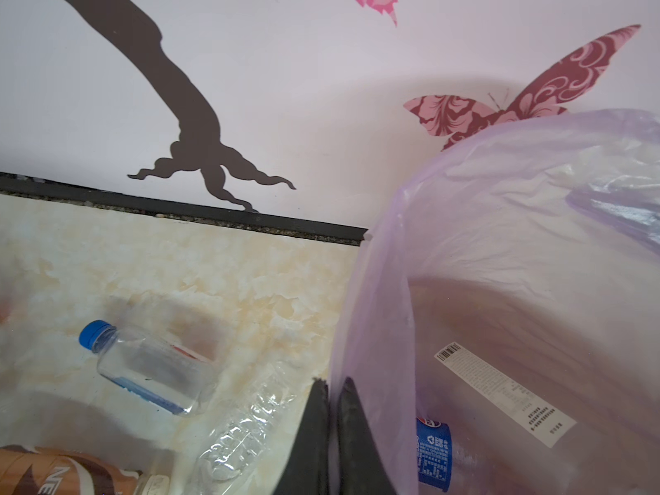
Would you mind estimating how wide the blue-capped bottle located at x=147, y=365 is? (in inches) Around 2.7 in, I'd say.
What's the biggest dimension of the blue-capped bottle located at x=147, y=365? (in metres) It comes to about 0.160 m.
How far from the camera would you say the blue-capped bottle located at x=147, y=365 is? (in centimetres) Maybe 31.3 cm.
